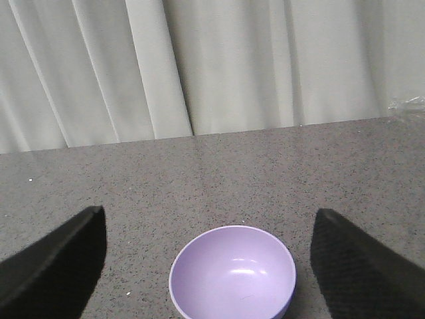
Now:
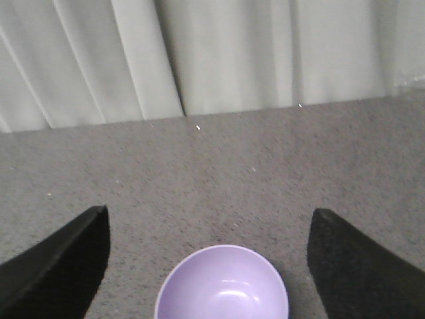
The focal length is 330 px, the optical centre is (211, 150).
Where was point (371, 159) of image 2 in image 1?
[369, 167]
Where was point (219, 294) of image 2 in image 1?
[228, 274]
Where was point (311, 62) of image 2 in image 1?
[311, 86]
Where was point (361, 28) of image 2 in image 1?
[354, 54]
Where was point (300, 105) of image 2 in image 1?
[301, 125]
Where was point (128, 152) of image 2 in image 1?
[141, 165]
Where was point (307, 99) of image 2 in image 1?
[307, 119]
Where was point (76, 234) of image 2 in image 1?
on the gripper
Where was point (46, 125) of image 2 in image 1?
[64, 144]
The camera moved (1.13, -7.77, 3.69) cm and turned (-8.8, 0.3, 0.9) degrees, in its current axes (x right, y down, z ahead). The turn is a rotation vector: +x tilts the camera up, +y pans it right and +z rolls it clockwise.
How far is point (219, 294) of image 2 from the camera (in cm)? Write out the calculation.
In image 1: (228, 274)
Lens distortion: small
With the camera's turn undone = (228, 274) rotated by (8.8, -0.3, -0.9) degrees = (227, 219)
Parallax in y = 219 − 294 = -75 px
Pixels from centre = 219 − 150 = 69 px
Depth = (focal length × move down − pixels from centre × move ahead) / parallax = (330 × (-7.77) − 69 × 3.69) / (-75) = (-2564.1 − 254.61) / (-75) = -2818.71 / (-75) = 37.6 cm
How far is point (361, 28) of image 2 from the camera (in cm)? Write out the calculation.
In image 1: (354, 54)
Lens distortion: small
With the camera's turn undone = (354, 54) rotated by (8.8, -0.3, -0.9) degrees = (358, -6)
Parallax in y = -6 − 28 = -34 px
Pixels from centre = -6 − 150 = -156 px
Depth = (focal length × move down − pixels from centre × move ahead) / parallax = (330 × (-7.77) − (-156) × 3.69) / (-34) = (-2564.1 − (-575.64)) / (-34) = -1988.46 / (-34) = 58.5 cm
